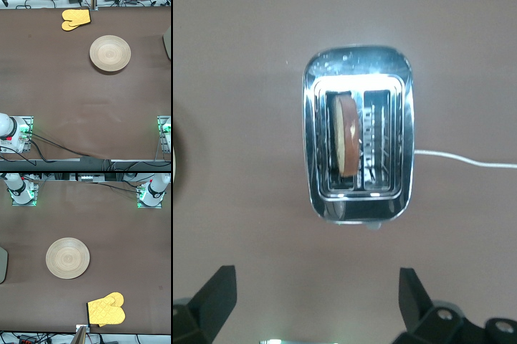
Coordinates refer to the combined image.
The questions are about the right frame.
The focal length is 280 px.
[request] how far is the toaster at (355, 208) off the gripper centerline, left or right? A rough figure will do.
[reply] right by 4 centimeters
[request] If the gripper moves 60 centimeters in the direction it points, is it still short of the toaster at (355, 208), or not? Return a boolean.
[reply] false
